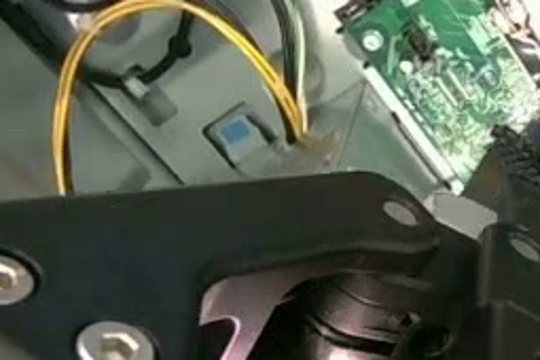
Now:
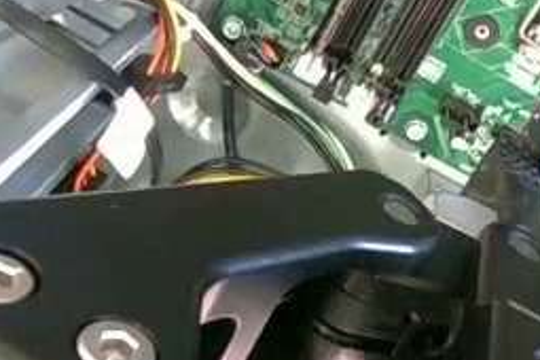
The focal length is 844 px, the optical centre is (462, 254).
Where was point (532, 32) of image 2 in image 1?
[506, 1]
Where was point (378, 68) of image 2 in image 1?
out of view
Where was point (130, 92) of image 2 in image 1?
out of view
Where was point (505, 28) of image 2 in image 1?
out of view
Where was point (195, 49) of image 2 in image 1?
out of view
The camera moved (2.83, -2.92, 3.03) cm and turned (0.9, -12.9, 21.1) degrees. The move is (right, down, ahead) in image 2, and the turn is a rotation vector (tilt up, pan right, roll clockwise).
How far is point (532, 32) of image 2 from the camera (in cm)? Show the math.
Match in image 1: (506, 1)
Lens distortion: small
With the camera's turn undone = (506, 1) rotated by (-0.9, 12.9, -21.1) degrees = (601, -25)
Parallax in x = 601 - 532 = 69 px
Pixels from centre = 601 - 462 = 139 px
Depth = (focal length * move right - pixels from centre * move ahead) / parallax = (844 * 2.83 - 139 * 3.03) / 69 = (2388.52 - 421.17) / 69 = 1967.35 / 69 = 28.5 cm
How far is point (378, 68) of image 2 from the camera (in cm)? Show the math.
Match in image 1: out of view, so can't triangulate
Depth by eye: about 28.9 cm
